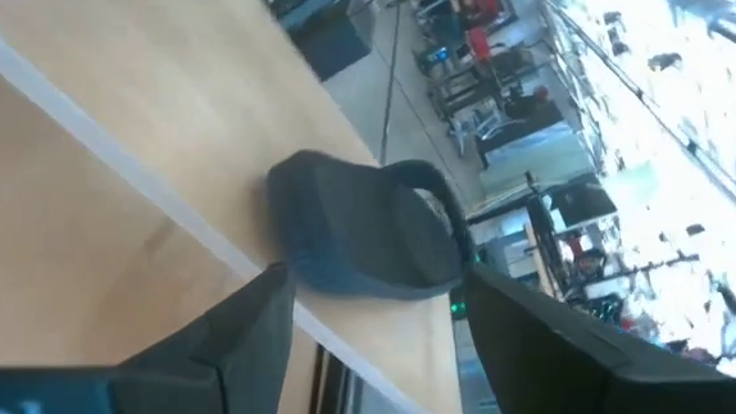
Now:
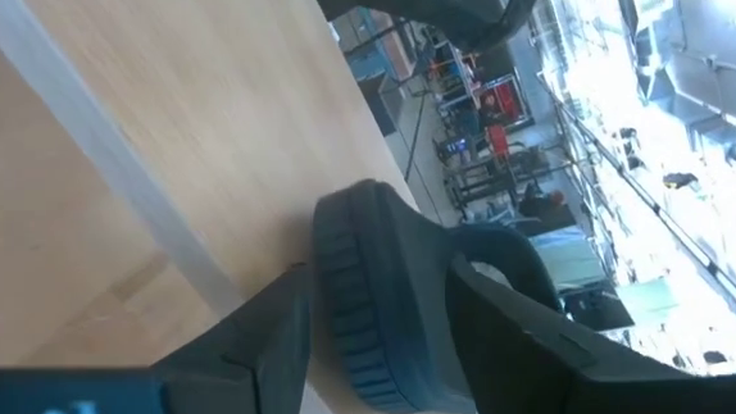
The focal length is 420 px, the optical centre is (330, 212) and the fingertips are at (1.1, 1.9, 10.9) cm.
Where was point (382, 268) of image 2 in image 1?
[314, 226]
